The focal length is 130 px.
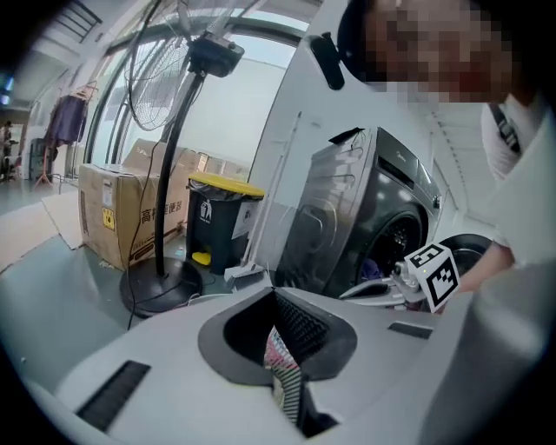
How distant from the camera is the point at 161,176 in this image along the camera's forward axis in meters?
0.362

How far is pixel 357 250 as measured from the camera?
347mm

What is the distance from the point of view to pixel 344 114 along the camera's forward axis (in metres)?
0.849

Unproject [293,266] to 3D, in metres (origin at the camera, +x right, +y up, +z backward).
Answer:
(0.082, -0.213, -0.634)

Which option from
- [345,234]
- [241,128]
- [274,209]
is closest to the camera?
[345,234]

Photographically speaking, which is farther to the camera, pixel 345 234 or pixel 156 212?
pixel 156 212

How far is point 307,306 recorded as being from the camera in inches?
2.67

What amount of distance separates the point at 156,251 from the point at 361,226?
74.8cm

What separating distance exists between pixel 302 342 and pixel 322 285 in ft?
1.175

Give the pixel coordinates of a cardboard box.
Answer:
[114, 217]

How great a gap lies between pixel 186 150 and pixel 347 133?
0.911 m

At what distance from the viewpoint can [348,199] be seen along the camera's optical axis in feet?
1.159

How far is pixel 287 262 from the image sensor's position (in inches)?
28.43

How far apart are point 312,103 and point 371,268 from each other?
121.3 centimetres

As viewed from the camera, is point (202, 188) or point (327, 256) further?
point (202, 188)

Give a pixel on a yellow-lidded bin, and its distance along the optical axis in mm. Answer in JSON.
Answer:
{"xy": [217, 214], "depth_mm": 626}

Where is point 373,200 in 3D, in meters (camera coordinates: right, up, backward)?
(0.263, 0.063, -0.306)

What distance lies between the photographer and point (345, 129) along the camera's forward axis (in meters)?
0.888

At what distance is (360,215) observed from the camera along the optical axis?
0.315 meters

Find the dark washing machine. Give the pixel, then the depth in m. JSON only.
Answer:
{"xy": [366, 217], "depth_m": 0.319}
